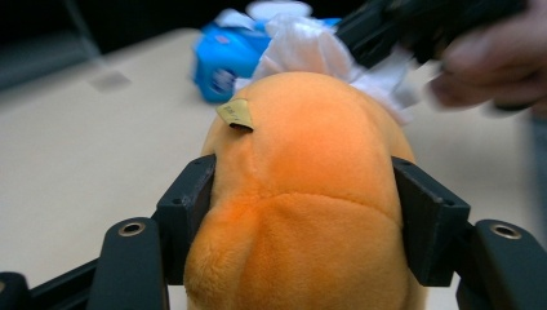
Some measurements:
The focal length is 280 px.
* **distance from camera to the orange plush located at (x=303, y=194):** 7.4 cm
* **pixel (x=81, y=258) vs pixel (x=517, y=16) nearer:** pixel (x=517, y=16)
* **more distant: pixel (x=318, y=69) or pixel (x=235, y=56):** pixel (x=235, y=56)
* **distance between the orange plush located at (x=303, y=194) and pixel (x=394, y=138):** 5.1 cm
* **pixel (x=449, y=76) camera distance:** 18.2 cm
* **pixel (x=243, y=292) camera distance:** 7.0 cm
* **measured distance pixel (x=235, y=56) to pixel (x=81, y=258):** 23.7 cm
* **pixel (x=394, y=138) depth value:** 10.5 cm
